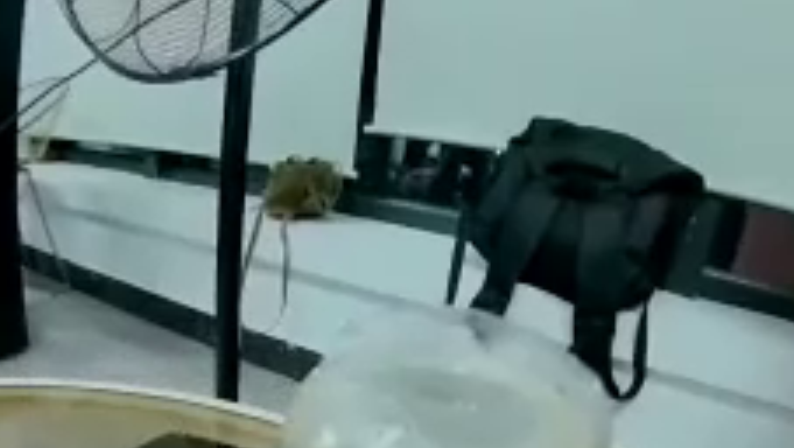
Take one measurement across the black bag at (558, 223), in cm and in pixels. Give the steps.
True size ≈ 40.4 cm
Edges: (487, 181), (661, 285)
Size in pixels = √((661 - 487)² + (285 - 181)²) = 203 px
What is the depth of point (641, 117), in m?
1.073
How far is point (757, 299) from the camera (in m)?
1.118
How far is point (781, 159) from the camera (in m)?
0.960
